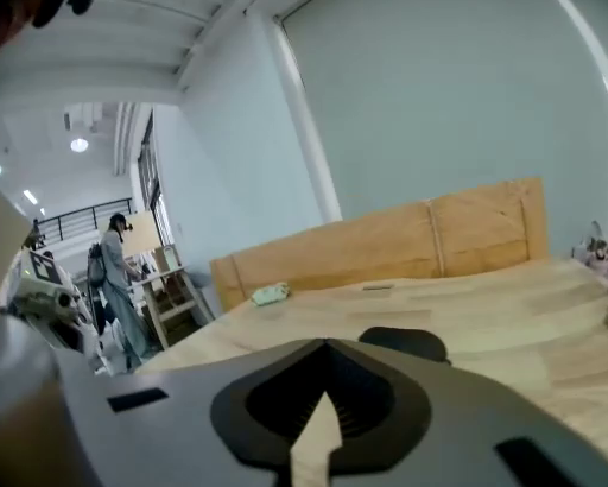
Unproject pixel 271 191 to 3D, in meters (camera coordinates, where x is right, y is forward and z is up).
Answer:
(-0.176, 0.938, 0.275)

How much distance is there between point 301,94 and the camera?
826mm

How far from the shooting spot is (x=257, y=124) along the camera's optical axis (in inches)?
35.04

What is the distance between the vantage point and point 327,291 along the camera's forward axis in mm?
719

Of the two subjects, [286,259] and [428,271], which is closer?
[428,271]

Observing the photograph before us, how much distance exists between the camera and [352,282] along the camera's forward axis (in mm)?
722

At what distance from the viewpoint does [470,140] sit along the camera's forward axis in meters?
0.482

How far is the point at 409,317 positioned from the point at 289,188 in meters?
0.745

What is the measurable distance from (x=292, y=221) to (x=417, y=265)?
602mm

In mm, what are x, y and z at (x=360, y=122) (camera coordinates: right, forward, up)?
(248, 715, 564)

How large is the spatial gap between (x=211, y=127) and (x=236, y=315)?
1.295 m

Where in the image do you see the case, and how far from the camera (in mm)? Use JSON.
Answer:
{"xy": [403, 343], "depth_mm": 241}

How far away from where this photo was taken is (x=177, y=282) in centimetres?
196.8

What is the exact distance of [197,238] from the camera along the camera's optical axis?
5.377ft

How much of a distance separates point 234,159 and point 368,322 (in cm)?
115.4

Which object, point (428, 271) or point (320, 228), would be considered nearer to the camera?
point (428, 271)

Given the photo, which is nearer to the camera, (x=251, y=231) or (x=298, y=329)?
(x=298, y=329)

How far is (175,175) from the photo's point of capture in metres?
1.698

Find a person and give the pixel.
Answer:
(122, 277)
